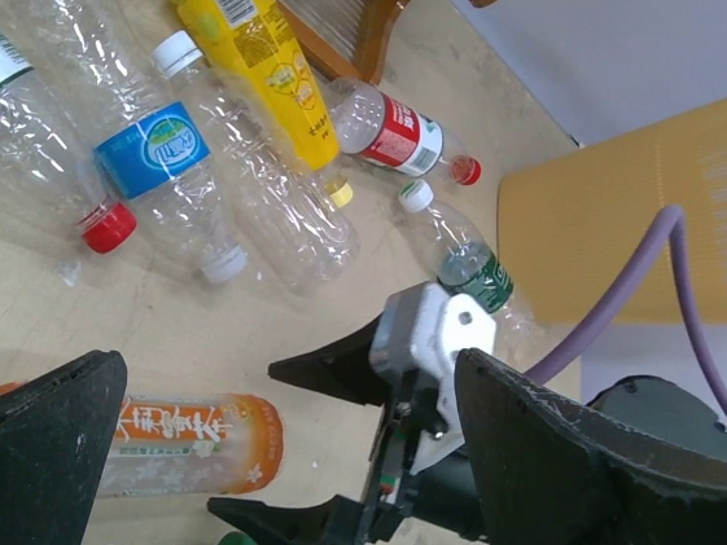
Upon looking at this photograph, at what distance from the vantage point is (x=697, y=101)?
0.920 metres

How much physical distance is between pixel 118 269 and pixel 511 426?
31.8 cm

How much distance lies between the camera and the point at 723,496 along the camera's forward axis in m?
0.057

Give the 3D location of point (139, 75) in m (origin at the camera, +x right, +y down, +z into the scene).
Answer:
(-0.138, -0.121, 0.330)

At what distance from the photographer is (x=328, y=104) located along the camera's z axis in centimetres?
49.8

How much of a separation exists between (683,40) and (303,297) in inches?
27.00

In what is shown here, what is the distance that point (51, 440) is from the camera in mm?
102

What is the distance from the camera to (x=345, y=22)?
571 mm

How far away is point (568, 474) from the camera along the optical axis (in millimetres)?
87

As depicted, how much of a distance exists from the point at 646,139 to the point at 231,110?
0.482 meters

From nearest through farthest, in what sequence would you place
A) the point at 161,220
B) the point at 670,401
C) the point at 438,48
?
the point at 670,401 < the point at 161,220 < the point at 438,48

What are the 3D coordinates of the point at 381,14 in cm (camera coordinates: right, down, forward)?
(1.7, -26.2, 56.8)

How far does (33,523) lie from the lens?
9.5 cm

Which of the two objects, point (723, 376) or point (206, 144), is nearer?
point (206, 144)

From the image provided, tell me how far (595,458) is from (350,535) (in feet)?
0.584

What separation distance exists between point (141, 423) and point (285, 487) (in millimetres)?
177

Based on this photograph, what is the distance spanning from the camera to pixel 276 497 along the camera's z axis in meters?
0.432

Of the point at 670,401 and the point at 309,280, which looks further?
the point at 309,280

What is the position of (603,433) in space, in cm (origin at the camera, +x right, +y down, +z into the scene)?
(3.8, 2.6, 9.2)

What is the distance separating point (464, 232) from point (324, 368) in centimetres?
29.4

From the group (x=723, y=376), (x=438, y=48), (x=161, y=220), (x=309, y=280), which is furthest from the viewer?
(x=723, y=376)

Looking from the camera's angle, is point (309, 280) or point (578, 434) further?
point (309, 280)

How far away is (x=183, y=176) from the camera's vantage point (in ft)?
1.126
